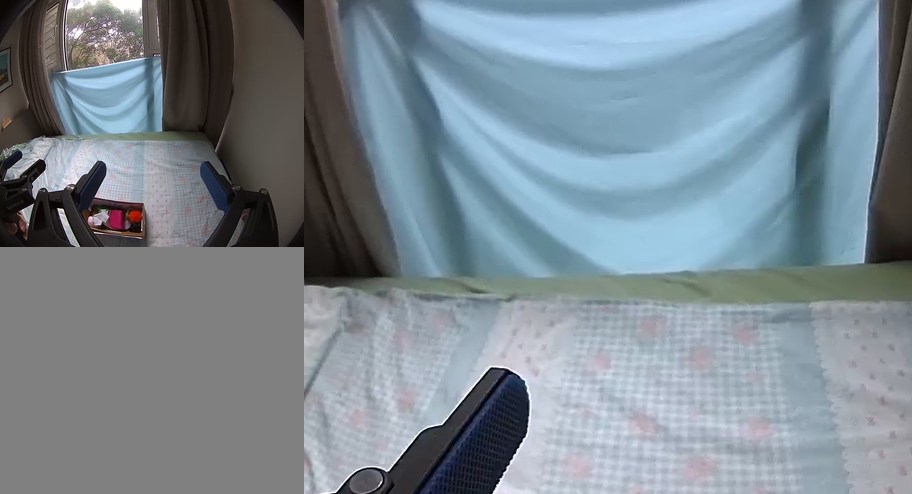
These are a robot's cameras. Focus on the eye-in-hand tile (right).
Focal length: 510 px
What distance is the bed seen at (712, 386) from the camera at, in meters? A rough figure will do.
Estimated at 0.77 m.
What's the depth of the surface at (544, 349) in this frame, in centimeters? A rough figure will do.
Depth: 91 cm.
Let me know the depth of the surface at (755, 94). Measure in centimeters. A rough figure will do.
Its depth is about 103 cm.
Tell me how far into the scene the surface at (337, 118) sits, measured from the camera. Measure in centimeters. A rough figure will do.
103 cm.
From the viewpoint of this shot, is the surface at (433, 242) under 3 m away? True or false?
True
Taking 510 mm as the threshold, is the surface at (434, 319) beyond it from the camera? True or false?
True
